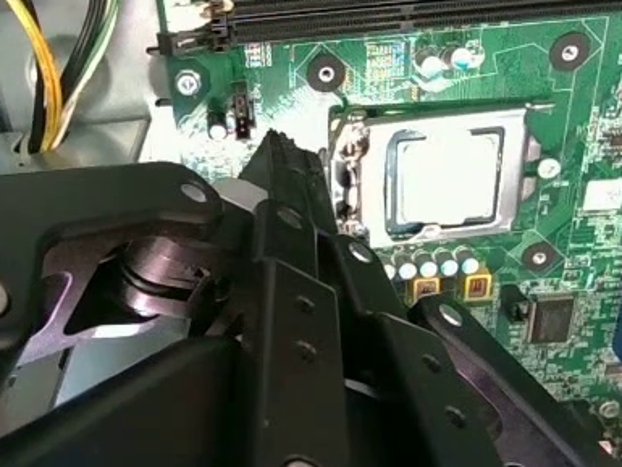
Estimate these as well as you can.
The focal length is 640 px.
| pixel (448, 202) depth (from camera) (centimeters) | 22.4 |
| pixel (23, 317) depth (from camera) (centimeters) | 6.9 |
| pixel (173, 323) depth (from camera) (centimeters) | 11.3 |
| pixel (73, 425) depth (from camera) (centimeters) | 6.4 |
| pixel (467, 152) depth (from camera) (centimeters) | 21.5 |
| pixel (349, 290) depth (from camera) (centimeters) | 11.5 |
